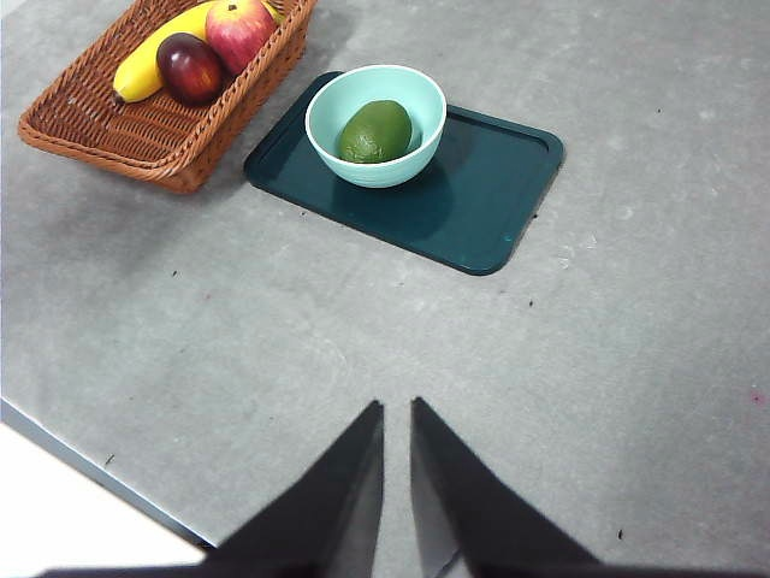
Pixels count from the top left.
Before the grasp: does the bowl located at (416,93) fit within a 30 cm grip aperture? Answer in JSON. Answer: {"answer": true}
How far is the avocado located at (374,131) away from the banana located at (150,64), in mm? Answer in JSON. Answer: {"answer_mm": 256}
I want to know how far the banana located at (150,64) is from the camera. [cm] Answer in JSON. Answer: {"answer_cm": 54.1}
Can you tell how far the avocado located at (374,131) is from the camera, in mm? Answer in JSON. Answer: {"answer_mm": 459}
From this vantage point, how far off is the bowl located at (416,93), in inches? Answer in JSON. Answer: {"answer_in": 19.1}
